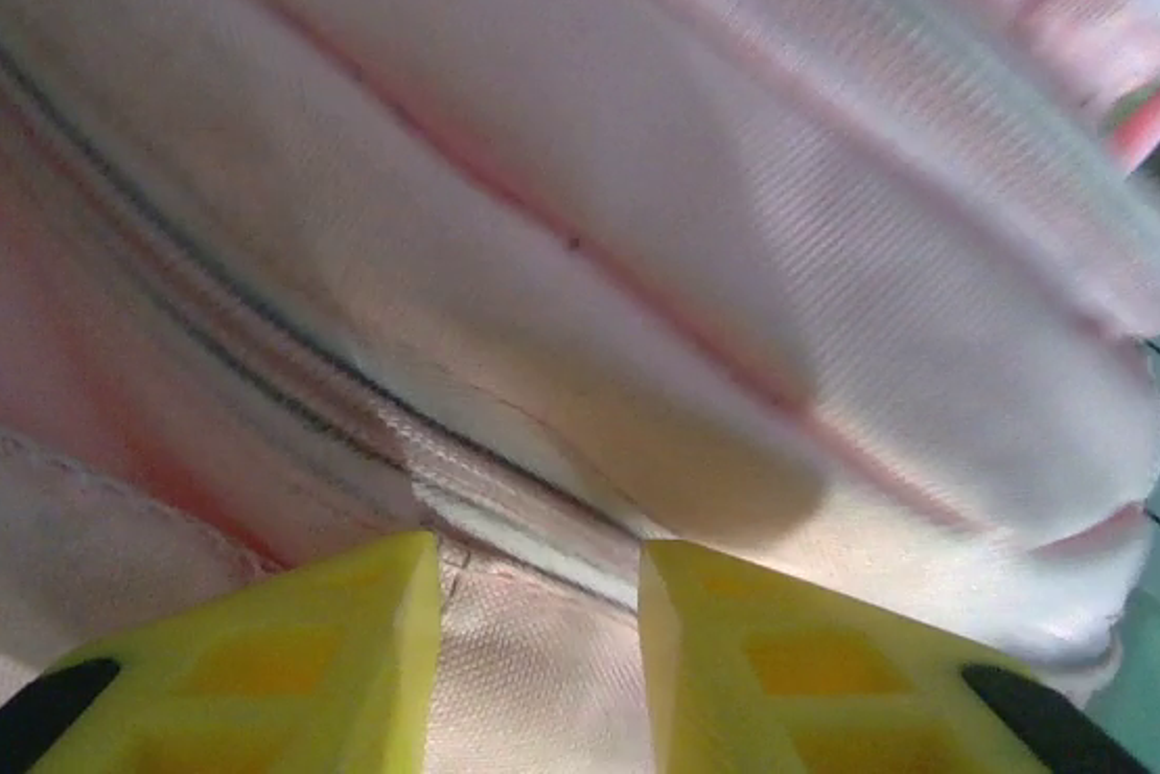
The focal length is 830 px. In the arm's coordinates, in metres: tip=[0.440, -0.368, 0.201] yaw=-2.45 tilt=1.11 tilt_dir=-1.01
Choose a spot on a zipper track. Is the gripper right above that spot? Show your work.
Zipper track: at (567, 542)
Spot straight below the gripper: (520, 596)
Gap right in the picture ≈ 0.004 m
Gap up in the picture ≈ 0.005 m
Picture right, in the arm's axes = (cos(yaw), sin(yaw)) = (cos(-2.45), sin(-2.45)) = (-0.770, -0.638)
Picture up, in the arm's axes = (-sin(yaw), cos(yaw)) = (0.638, -0.770)
Move = gap right · picture right + gap up · picture up = 0.004 · (-0.770, -0.638) + 0.005 · (0.638, -0.770) = (0.000, -0.006) m
Target = tip + move = (0.440, -0.368) + (0.000, -0.006) = (0.440, -0.374) m
Distance to move = √(0.000² + (-0.006)²) = 0.006 m
Lined up (within 0.02 m)? 0.006 < 0.02, so yes
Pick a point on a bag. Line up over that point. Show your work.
Bag: at (550, 168)
Spot straight below the gripper: (520, 596)
Gap right in the picture ≈ -0.006 m, ignoring height (the point only appears right of the landing spot because of the viewpoint)
Gap up in the picture ≈ 0.037 m
Picture right, in the arm's axes = (cos(yaw), sin(yaw)) = (cos(-2.45), sin(-2.45)) = (-0.770, -0.638)
Picture up, in the arm's axes = (-sin(yaw), cos(yaw)) = (0.638, -0.770)
Move = gap right · picture right + gap up · picture up = -0.006 · (-0.770, -0.638) + 0.037 · (0.638, -0.770) = (0.028, -0.025) m
Target = tip + move = (0.440, -0.368) + (0.028, -0.025) = (0.468, -0.393) m
Distance to move = √(0.028² + (-0.025)²) = 0.038 m
Already lined up (within 0.02 m)? 0.038 ≥ 0.02, so no
